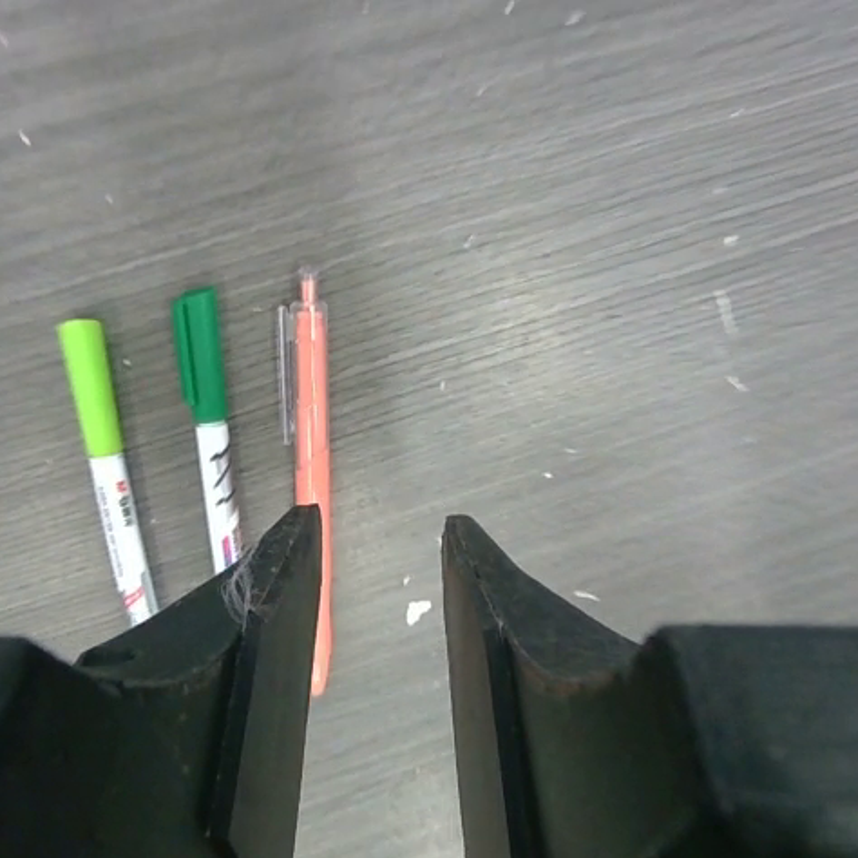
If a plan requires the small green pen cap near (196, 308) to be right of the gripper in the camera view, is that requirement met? No
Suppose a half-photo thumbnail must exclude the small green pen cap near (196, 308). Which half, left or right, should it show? Right
